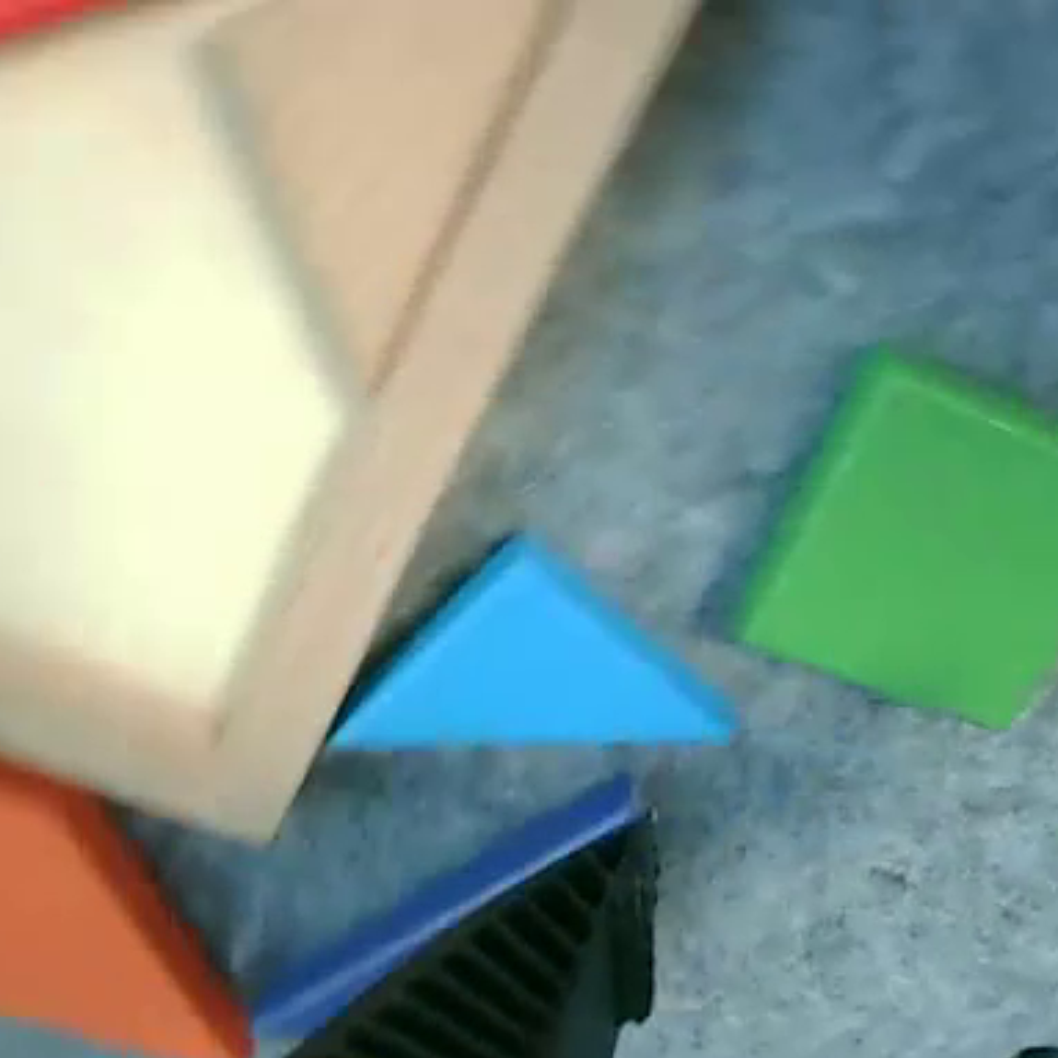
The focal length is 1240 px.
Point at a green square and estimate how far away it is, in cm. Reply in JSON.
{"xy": [957, 531], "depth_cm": 13.2}
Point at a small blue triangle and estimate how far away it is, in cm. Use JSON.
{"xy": [526, 661], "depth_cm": 14.0}
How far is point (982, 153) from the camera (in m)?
0.119
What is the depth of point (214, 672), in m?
0.146
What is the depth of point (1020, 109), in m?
0.117
